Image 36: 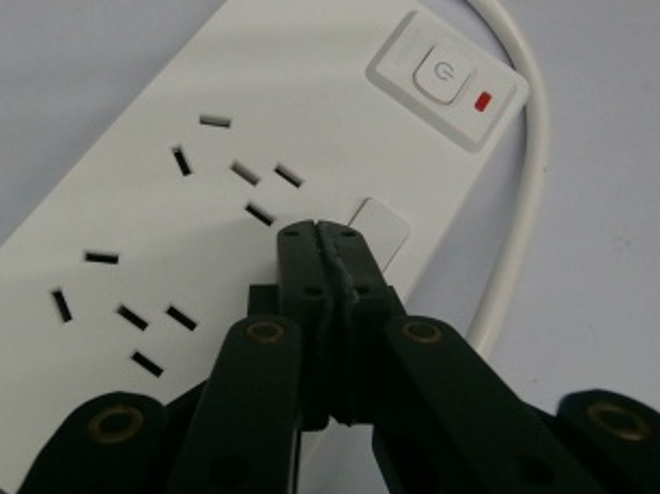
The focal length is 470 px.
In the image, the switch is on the right.
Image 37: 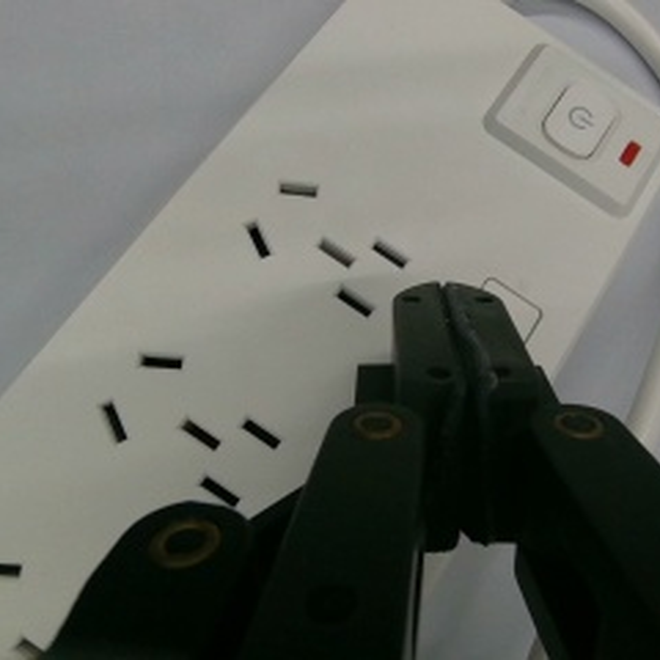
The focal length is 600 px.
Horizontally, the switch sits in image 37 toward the right.
